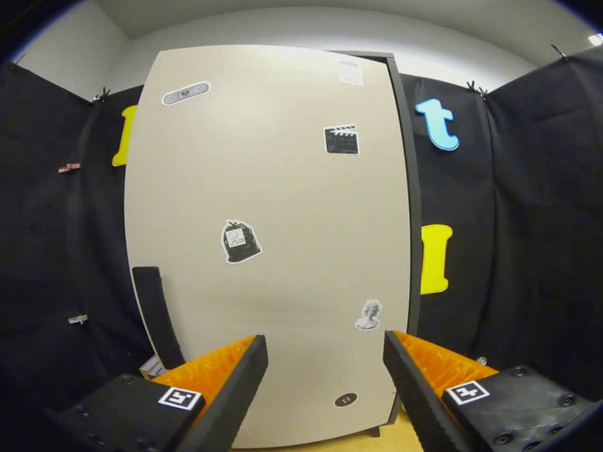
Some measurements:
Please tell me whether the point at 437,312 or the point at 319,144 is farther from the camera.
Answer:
the point at 437,312
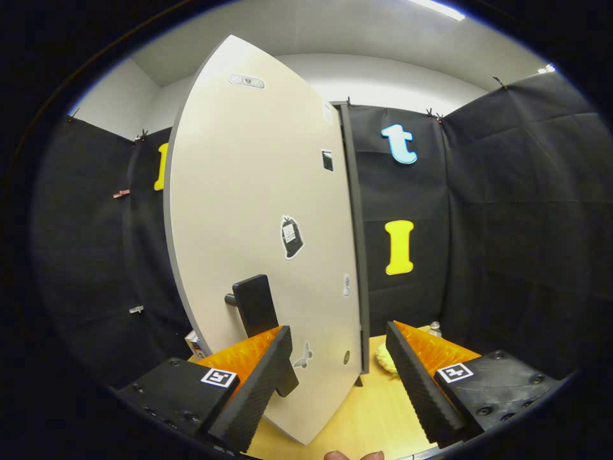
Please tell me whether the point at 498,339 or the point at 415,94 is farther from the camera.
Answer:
the point at 415,94
